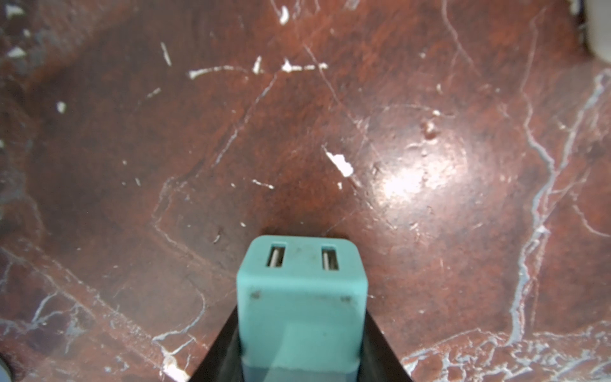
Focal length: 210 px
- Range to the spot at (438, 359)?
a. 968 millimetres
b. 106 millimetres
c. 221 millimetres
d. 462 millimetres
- b
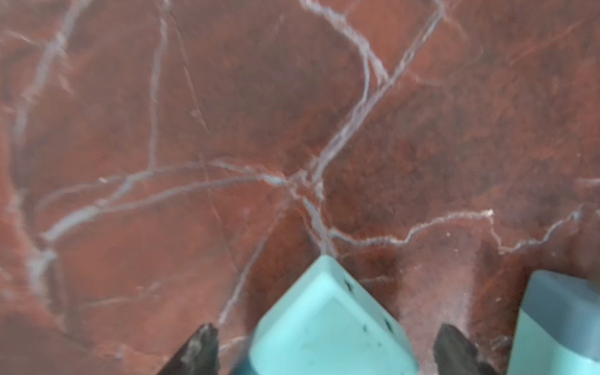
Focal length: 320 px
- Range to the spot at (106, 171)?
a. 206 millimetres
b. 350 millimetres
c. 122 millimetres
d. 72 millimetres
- c
